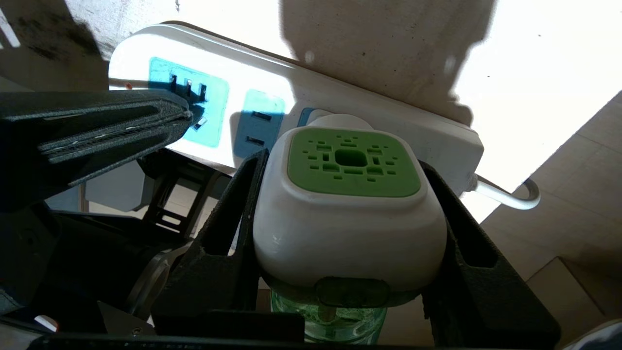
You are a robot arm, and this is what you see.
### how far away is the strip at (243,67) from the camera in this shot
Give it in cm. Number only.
14.3

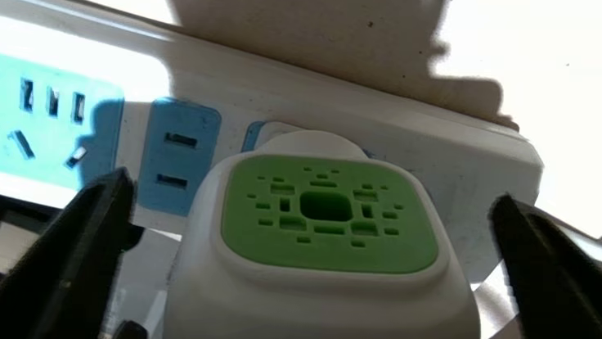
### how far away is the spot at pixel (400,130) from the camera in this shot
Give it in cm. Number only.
15.5

